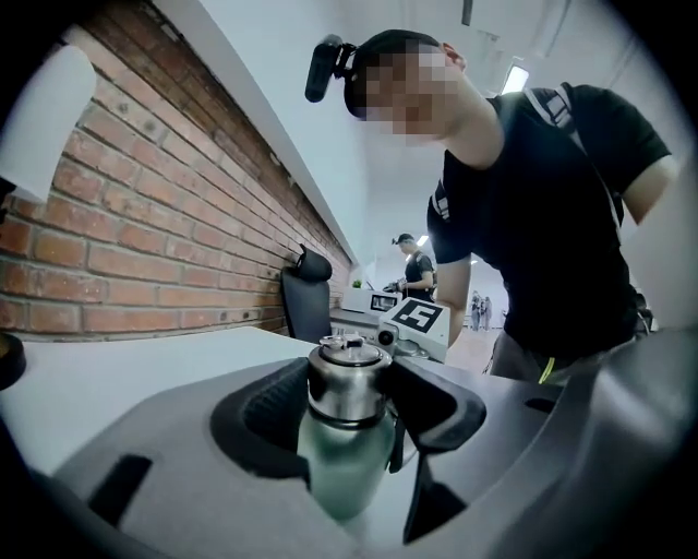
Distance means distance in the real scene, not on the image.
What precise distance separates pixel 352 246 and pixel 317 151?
115.6 centimetres

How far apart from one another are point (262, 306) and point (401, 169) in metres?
2.545

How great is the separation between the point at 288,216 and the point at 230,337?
2.069ft

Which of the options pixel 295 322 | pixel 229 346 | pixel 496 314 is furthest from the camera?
pixel 496 314

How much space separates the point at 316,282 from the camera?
996mm

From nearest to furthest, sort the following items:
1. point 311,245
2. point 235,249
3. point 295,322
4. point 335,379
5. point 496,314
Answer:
point 335,379
point 235,249
point 295,322
point 311,245
point 496,314

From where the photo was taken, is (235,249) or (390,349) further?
(235,249)

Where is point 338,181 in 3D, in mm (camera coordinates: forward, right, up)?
(1037, -85, 683)

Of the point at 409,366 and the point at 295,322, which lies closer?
the point at 409,366

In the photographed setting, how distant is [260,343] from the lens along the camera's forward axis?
448mm

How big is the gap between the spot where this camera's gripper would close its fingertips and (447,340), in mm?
112

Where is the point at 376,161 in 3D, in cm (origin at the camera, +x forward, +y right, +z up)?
(204.3, 37.4, 171.5)

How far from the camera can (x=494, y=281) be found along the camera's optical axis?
3795 mm

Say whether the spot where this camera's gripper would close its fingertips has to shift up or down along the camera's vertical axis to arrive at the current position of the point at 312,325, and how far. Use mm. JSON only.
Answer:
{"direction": "down", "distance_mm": 194}

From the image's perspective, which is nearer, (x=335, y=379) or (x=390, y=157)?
(x=335, y=379)

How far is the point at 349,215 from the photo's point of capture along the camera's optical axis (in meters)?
1.474

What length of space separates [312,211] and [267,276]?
1.914 feet

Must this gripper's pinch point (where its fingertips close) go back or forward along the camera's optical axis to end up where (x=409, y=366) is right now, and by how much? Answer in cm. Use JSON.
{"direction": "back", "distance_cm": 2.9}

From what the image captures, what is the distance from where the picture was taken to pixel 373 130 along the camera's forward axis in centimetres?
161.8

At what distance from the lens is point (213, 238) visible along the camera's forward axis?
1.330ft

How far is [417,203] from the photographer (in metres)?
2.728

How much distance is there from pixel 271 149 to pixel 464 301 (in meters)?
0.915

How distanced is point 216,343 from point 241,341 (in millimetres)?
77

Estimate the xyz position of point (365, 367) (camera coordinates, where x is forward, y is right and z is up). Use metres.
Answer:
(0.085, 0.008, -0.049)

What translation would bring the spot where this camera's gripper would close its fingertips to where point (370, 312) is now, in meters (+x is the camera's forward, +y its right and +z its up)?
(1.690, 0.209, -0.315)

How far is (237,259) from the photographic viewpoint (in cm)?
51.4

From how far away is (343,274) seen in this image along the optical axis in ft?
7.021
